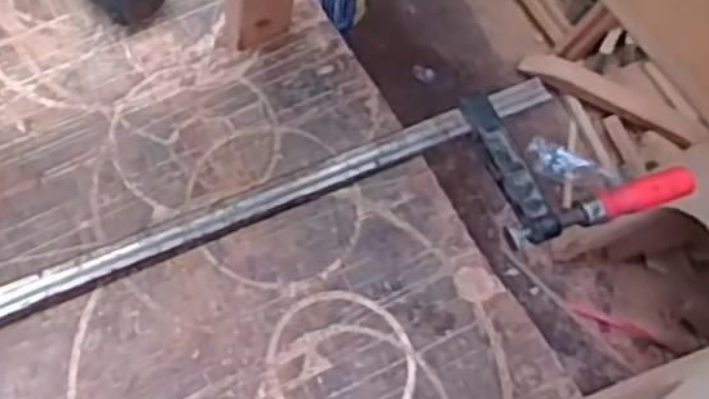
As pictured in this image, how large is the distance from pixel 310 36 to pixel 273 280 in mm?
244

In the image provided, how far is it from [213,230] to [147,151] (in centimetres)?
9.7

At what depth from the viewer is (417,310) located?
0.69 m

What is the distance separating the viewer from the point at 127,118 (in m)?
0.71

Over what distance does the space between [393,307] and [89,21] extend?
0.39 m

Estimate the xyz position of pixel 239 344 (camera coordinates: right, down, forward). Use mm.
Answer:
(-94, 117, 653)

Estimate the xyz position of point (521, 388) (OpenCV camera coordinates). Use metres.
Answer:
(0.124, 0.147, 0.680)

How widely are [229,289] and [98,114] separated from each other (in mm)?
203

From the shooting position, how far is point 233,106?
736 millimetres

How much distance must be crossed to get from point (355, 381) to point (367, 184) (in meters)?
0.17

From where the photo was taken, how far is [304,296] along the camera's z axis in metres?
0.68

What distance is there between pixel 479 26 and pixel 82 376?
1.39m

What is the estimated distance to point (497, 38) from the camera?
5.910ft

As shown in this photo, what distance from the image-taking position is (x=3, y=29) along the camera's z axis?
0.72 metres

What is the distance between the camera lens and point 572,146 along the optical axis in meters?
1.72

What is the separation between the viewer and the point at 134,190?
2.249 ft

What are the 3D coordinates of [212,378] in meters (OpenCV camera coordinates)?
(-0.114, 0.143, 0.639)

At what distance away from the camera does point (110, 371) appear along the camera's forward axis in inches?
24.60
